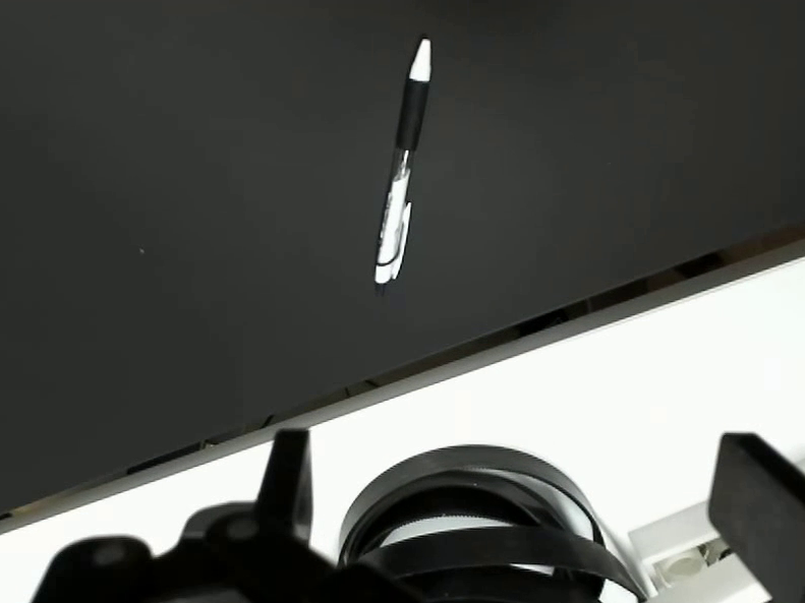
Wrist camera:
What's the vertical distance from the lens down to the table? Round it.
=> The lens's height over the table is 16 inches.
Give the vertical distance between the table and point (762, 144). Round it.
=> Relative to the table, the height of point (762, 144) is 0 inches.
